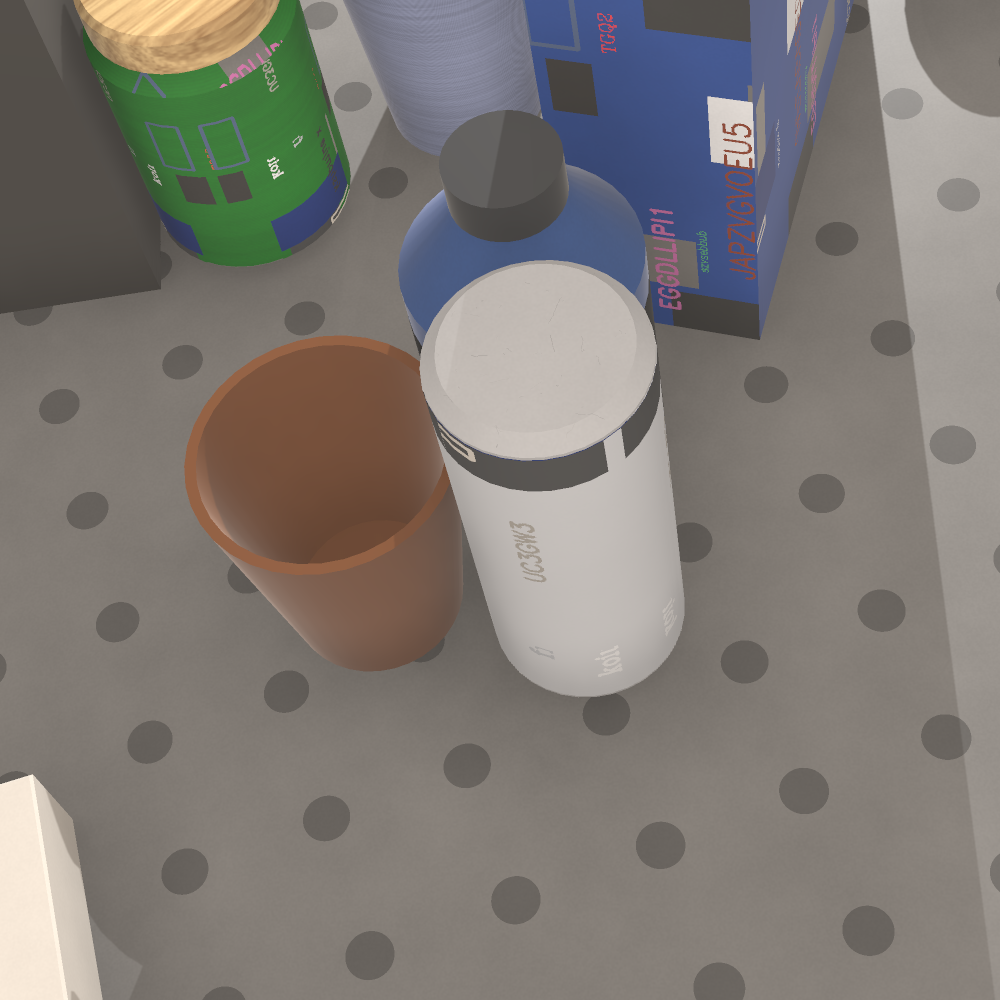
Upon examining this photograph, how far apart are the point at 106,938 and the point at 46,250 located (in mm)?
214

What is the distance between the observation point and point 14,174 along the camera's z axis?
22.60 inches

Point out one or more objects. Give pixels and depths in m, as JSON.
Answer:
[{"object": "cup", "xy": [334, 492], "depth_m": 0.556}]

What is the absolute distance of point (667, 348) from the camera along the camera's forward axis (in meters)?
0.590

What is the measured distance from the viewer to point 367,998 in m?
0.503

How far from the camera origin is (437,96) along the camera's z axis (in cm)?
60.7

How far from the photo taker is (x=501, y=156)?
0.468 meters

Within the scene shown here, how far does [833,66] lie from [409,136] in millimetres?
138

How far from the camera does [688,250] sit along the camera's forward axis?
1.830 ft

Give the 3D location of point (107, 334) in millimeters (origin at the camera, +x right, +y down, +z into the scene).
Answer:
(-124, -52, 621)

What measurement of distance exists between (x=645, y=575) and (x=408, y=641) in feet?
0.261

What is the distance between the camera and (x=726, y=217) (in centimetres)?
53.9

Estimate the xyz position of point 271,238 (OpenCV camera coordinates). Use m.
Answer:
(-0.071, -0.081, 0.609)

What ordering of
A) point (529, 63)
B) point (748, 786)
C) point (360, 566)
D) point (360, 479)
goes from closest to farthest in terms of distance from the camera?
point (360, 566) → point (748, 786) → point (360, 479) → point (529, 63)

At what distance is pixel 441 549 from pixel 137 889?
12.5 cm

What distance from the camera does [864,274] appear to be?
1.949ft

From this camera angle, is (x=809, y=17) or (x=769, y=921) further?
(x=809, y=17)

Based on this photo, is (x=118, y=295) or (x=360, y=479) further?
(x=118, y=295)
